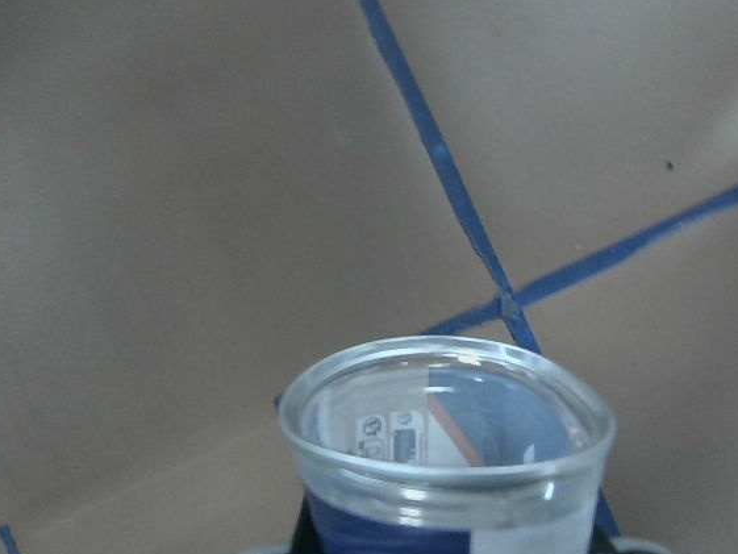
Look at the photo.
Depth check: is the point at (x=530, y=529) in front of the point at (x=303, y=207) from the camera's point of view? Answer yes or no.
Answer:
yes
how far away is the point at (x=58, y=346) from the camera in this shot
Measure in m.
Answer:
0.265
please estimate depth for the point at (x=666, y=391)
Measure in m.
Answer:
0.295
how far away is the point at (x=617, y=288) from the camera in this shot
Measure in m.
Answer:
0.294
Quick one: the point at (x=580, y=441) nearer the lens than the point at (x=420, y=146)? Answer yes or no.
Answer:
yes
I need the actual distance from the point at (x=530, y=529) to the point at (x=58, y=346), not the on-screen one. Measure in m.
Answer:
0.223
